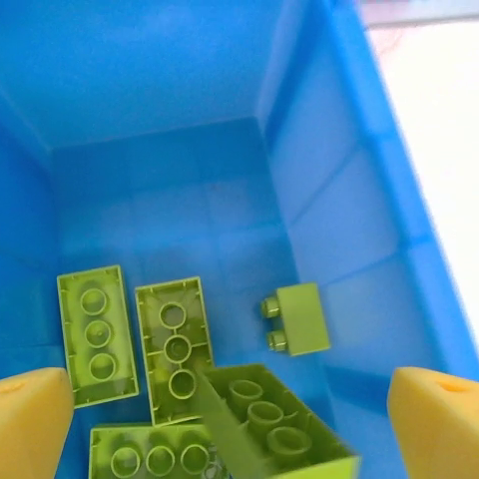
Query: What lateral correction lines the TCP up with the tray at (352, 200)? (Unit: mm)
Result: right: 45 millimetres
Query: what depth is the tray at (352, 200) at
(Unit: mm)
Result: 140 millimetres
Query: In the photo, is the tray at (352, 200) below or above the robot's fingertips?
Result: above
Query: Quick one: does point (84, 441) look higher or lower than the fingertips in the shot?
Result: lower
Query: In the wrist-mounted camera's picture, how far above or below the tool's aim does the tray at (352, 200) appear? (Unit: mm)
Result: up: 24 millimetres
